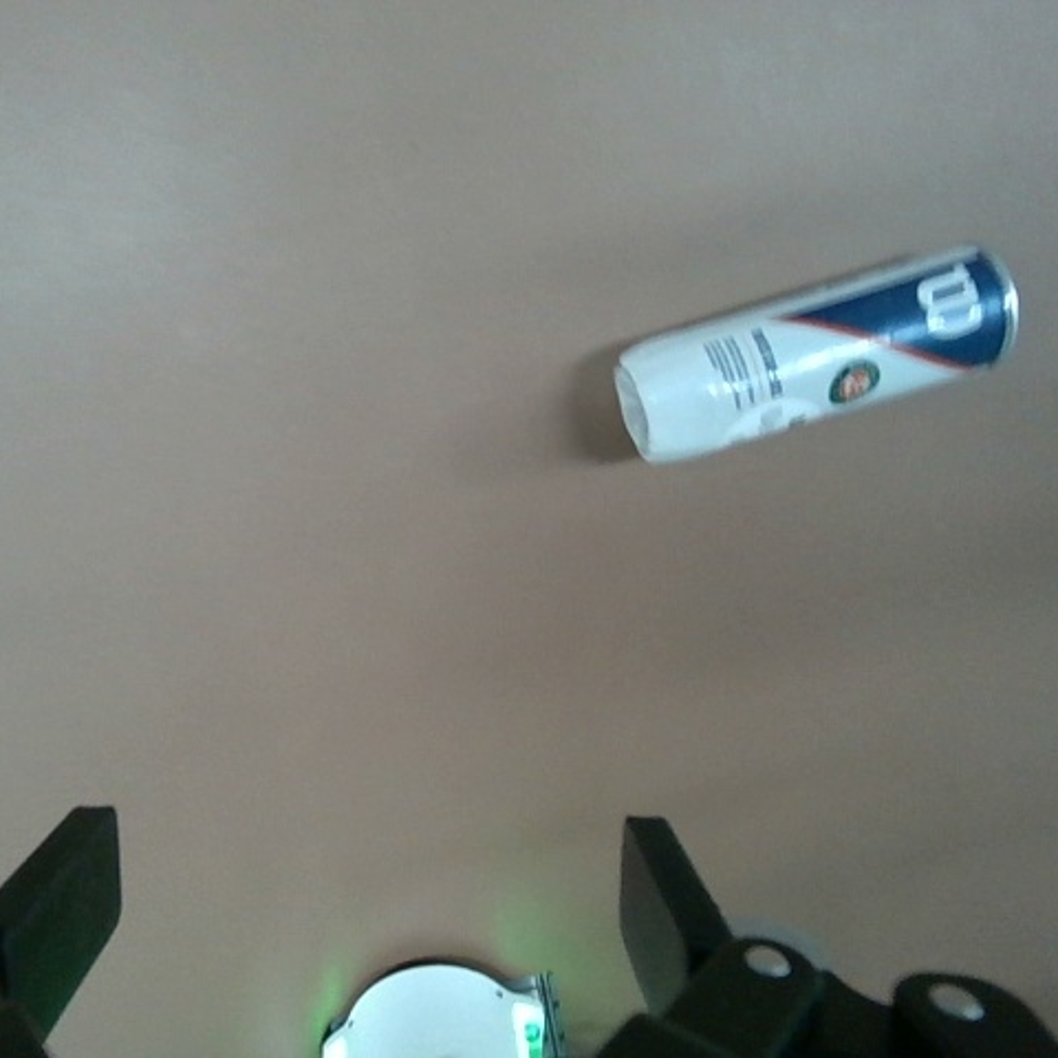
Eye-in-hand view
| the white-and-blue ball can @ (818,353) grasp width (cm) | 7.3 |
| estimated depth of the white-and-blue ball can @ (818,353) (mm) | 475 |
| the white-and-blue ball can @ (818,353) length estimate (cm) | 22.2 |
